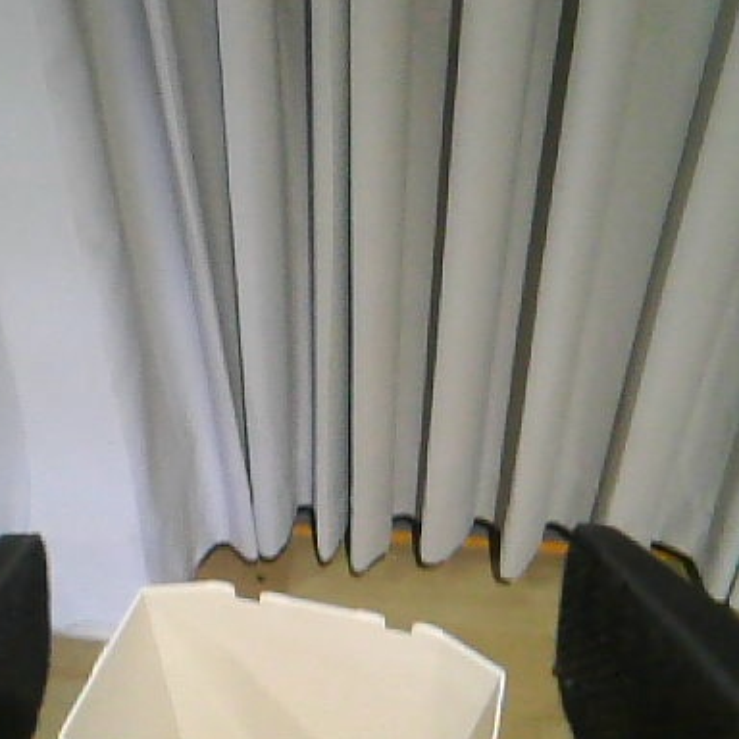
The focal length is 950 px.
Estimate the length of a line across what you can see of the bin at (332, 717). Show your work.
Real size ~ 33.0 cm
Edge pixels: (68, 717), (499, 717)
Size in the image = 499 - 68 = 431 px
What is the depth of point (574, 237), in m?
1.036
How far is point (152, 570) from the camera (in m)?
1.227
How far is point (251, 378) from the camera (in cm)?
119.9
